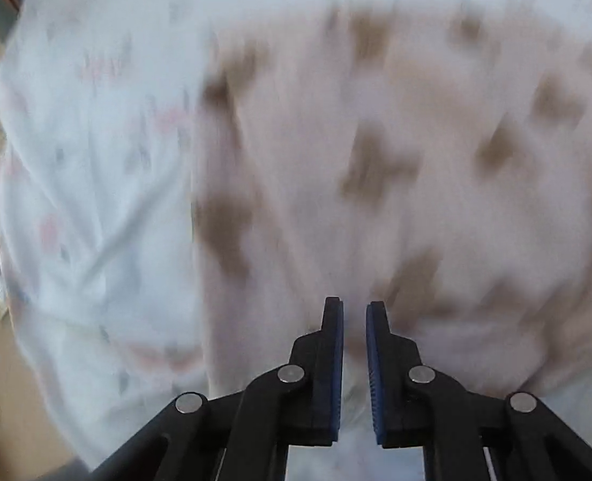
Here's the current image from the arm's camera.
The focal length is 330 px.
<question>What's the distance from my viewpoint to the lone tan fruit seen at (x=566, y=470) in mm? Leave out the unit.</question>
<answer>Not visible</answer>
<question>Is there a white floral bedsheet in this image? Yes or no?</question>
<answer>Yes</answer>
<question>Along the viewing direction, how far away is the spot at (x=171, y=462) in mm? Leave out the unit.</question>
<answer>54</answer>
